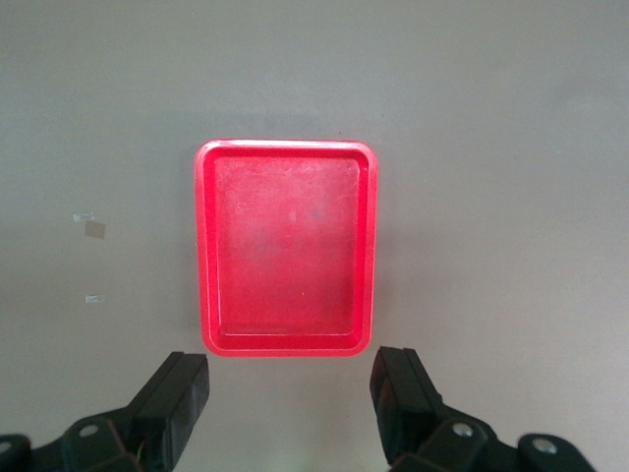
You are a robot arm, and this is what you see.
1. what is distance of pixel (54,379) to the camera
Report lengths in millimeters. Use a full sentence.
Measured from the camera, pixel (54,379) is 621 millimeters away.
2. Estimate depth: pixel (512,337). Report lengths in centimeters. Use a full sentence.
Pixel (512,337) appears at a camera distance of 63.7 centimeters.
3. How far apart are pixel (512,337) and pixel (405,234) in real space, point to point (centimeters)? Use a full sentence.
The distance from pixel (512,337) to pixel (405,234) is 26.0 centimeters.
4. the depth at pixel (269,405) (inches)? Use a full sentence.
Seen from the camera, pixel (269,405) lies at a depth of 25.3 inches.
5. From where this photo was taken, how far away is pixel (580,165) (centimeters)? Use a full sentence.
The distance from the camera to pixel (580,165) is 58.9 centimeters.
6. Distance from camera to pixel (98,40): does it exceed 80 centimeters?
No
